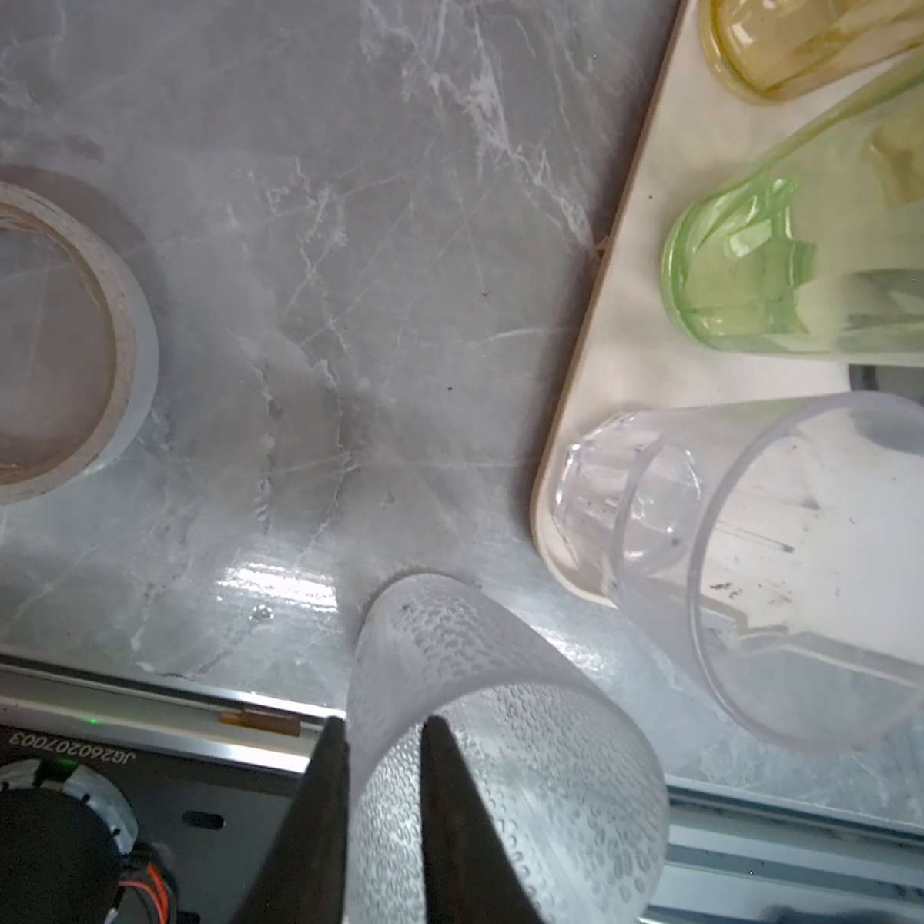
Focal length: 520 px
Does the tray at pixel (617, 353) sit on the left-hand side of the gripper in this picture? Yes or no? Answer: No.
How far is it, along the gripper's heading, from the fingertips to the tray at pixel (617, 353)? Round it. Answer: Roughly 5 inches.
